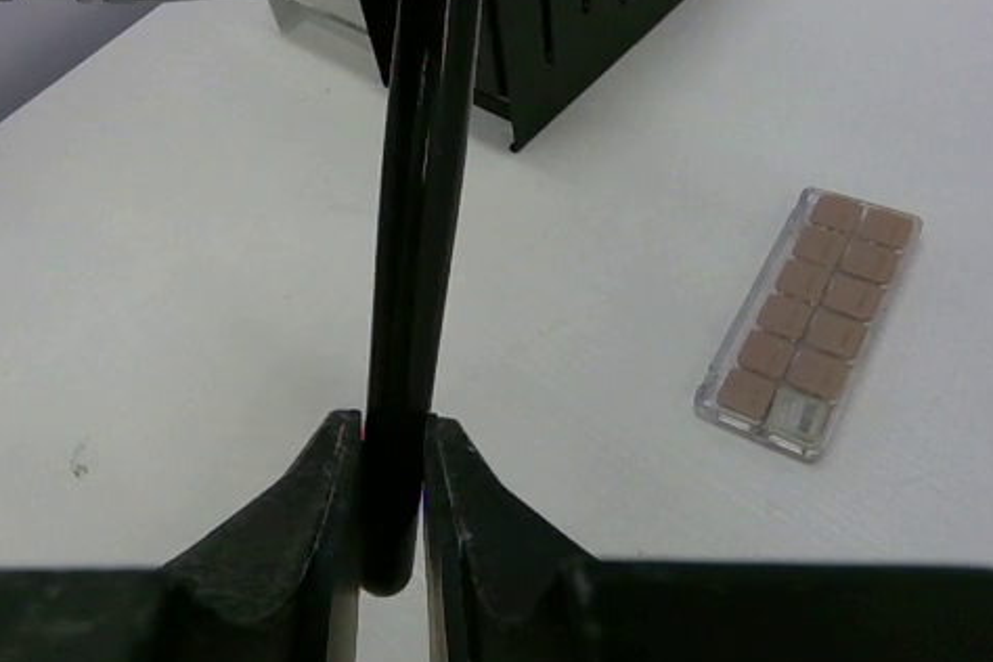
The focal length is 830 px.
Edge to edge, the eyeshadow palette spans 50 mm.
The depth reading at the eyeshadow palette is 331 mm.
